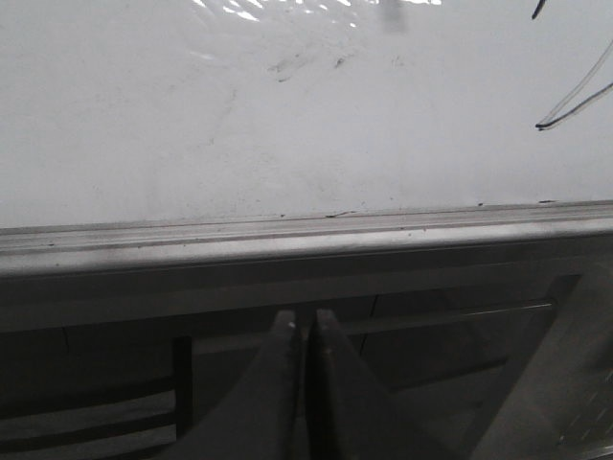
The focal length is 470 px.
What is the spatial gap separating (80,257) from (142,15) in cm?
10.5

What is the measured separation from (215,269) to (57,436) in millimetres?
199

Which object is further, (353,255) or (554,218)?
(554,218)

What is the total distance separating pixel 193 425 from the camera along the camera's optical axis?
33.7 centimetres

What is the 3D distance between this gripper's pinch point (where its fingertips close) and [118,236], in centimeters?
11.5

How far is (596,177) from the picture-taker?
267 millimetres

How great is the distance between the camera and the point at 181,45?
209 mm

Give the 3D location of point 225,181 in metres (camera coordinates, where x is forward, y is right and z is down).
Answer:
(0.212, -0.037, -0.013)

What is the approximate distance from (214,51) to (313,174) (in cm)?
7.1

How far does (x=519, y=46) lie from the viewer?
0.256 metres

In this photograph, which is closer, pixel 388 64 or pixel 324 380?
pixel 324 380

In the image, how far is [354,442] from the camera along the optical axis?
6.4 centimetres

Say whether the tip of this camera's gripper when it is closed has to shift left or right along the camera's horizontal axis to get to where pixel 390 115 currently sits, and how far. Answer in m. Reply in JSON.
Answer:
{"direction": "right", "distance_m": 0.042}

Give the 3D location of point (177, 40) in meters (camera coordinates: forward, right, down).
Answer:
(0.209, -0.057, -0.075)

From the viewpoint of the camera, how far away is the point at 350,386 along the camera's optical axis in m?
0.080

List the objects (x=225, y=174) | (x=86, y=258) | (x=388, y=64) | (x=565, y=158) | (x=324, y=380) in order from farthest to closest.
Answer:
(x=565, y=158) > (x=388, y=64) > (x=225, y=174) > (x=86, y=258) > (x=324, y=380)

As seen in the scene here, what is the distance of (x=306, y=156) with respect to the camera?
22.3 centimetres

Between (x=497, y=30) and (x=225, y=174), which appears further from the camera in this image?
(x=497, y=30)

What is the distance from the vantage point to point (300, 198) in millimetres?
221

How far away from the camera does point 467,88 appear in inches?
9.73

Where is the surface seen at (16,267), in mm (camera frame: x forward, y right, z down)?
(185, -112, 22)

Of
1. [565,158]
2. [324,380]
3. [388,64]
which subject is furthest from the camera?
[565,158]

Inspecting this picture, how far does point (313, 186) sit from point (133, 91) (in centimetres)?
8.9

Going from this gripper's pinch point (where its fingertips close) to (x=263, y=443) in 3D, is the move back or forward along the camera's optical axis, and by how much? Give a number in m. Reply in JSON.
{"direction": "back", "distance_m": 0.053}

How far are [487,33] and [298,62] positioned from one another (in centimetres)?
10.6

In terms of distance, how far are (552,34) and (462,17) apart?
56mm

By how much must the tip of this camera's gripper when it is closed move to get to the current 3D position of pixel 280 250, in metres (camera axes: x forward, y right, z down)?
(0.094, -0.012, -0.015)
